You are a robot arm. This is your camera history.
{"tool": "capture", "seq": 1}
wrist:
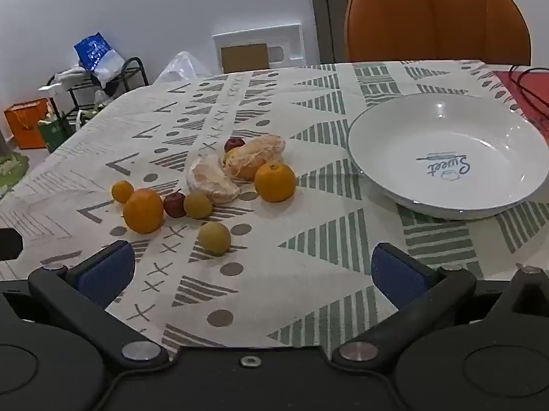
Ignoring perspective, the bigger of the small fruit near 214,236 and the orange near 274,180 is the orange.
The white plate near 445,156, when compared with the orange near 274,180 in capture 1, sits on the right.
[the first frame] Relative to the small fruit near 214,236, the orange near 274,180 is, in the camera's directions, 5 cm to the right, 4 cm up and 4 cm forward.
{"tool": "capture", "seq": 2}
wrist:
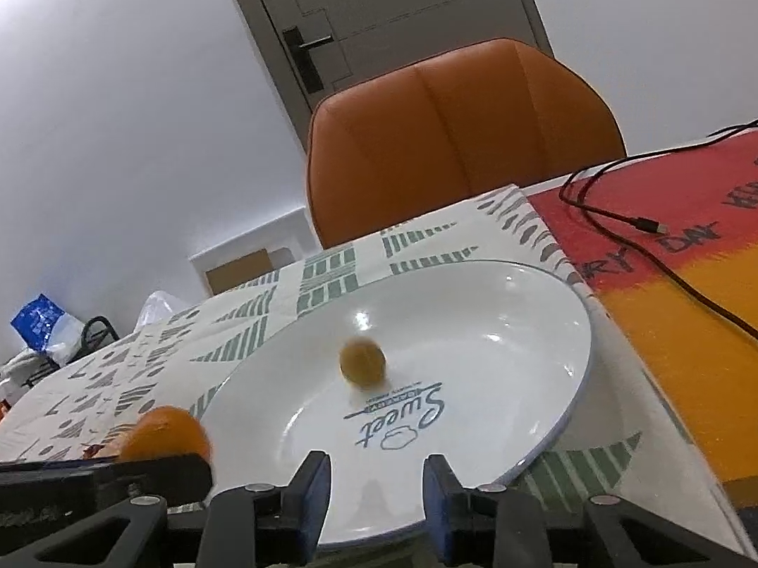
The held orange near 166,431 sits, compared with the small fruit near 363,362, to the left in the photo.
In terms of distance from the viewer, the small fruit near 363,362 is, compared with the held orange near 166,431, farther.
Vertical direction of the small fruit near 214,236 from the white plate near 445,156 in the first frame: down
